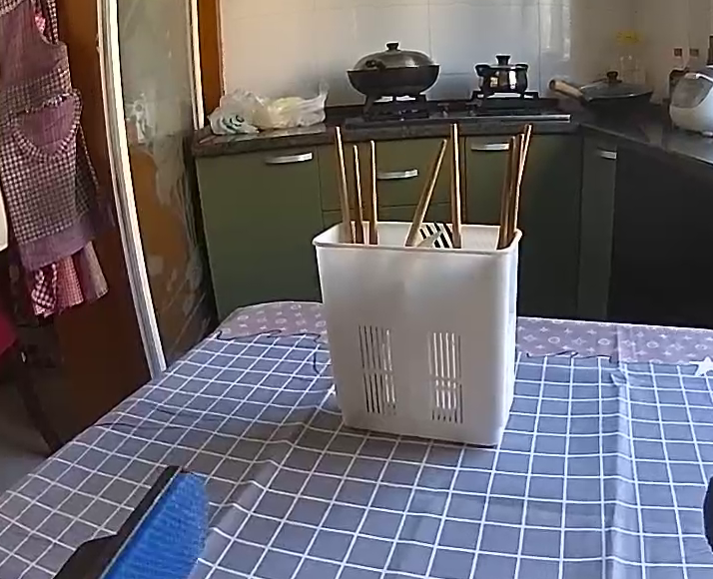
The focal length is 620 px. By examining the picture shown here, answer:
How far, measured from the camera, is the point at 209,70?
218.1cm

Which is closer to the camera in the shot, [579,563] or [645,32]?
[579,563]

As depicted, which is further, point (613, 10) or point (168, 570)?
point (613, 10)

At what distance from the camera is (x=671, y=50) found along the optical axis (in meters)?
1.96

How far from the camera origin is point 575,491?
15.24 inches

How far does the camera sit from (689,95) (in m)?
1.55

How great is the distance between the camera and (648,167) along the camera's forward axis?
1.44m

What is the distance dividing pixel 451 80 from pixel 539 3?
1.628ft

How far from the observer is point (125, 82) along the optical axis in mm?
1419

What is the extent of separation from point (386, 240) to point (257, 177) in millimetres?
1549

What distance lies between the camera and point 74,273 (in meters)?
1.46

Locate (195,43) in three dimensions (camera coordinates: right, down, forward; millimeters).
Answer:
(-584, -852, 1987)

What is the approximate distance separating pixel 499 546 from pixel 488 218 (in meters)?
1.73

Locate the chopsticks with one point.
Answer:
(359, 188)

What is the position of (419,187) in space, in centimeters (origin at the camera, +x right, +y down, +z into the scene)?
(20.1, -33.1, 196.6)

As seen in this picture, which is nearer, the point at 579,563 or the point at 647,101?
the point at 579,563

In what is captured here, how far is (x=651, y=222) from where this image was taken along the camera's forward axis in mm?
1451

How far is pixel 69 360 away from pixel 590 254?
1.66 metres
